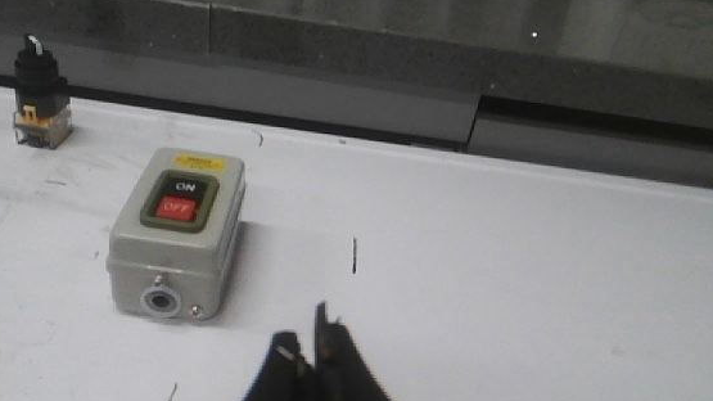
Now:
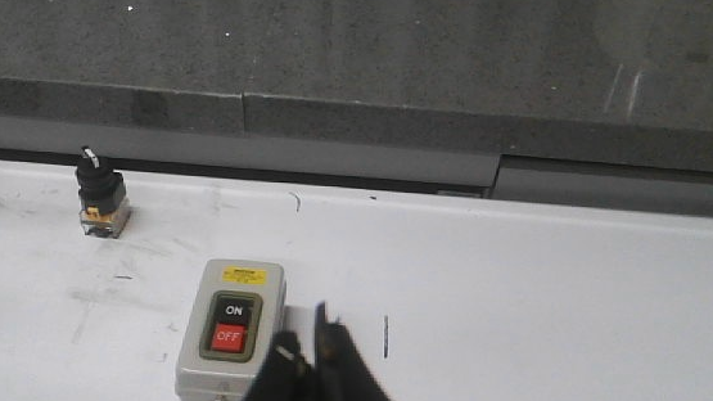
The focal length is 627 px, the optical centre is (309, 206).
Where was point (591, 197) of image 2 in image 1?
[569, 157]
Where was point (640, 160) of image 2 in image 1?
[622, 108]
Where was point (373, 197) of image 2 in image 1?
[342, 141]
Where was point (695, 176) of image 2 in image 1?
[675, 137]
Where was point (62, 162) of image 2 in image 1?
[3, 84]
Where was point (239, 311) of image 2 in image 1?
[191, 188]
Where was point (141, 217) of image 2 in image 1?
[84, 135]
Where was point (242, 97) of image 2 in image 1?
[209, 7]
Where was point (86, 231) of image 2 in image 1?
[19, 140]
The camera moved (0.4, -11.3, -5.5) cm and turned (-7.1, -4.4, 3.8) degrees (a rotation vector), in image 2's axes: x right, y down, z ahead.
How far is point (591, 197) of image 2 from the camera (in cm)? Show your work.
Match in image 1: (569, 157)
Lens distortion: small
Corrected for the turn = (569, 157) rotated by (7.1, 4.4, -3.8) degrees = (627, 54)
Parallax in y = 54 − 197 = -143 px
Pixels from centre = 54 − 206 = -152 px
Depth = (focal length × move down − pixels from centre × move ahead) ÷ parallax = (627 × (-11.3) − (-152) × (-5.5)) ÷ (-143) = (-7085.1 − 836) ÷ (-143) = -7921.1 ÷ (-143) = 55.4 cm
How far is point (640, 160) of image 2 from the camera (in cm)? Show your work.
Match in image 1: (622, 108)
Lens distortion: small
Corrected for the turn = (622, 108) rotated by (7.1, 4.4, -3.8) degrees = (685, -4)
Parallax in y = -4 − 160 = -164 px
Pixels from centre = -4 − 206 = -210 px
Depth = (focal length × move down − pixels from centre × move ahead) ÷ parallax = (627 × (-11.3) − (-210) × (-5.5)) ÷ (-164) = (-7085.1 − 1155) ÷ (-164) = -8240.1 ÷ (-164) = 50.2 cm
